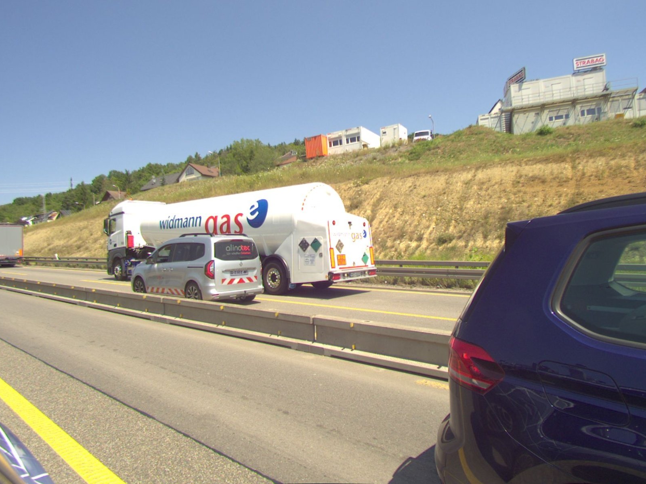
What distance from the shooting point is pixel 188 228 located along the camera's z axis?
1539cm

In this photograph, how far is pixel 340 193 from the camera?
12028 millimetres

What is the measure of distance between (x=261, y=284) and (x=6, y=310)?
6800 mm

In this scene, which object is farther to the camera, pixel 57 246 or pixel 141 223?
pixel 57 246

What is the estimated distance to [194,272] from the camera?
9.80 m

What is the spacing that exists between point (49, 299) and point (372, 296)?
984 cm

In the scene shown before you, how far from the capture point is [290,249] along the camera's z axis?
12.3 m

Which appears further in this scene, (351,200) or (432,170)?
(432,170)

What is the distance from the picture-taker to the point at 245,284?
9.22 metres

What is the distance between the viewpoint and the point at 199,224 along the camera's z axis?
1486 centimetres

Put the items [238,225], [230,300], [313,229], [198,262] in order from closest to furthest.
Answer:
[230,300] → [198,262] → [313,229] → [238,225]

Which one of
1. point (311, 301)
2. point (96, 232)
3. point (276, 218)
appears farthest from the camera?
point (96, 232)

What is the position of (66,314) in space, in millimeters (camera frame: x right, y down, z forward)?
(-5997, 1658, 9488)

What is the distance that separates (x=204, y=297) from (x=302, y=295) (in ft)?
11.4

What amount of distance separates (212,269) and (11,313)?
508 centimetres

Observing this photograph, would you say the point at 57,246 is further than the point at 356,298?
Yes

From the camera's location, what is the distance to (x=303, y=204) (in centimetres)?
1162

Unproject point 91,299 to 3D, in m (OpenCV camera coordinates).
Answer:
(-5.99, 1.46, 10.48)

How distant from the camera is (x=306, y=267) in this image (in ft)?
37.8

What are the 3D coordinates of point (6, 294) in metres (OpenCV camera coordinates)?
(-11.22, 1.82, 14.37)

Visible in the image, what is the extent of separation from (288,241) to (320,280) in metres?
1.71

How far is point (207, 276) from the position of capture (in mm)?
9349

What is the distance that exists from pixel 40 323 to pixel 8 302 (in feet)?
17.5
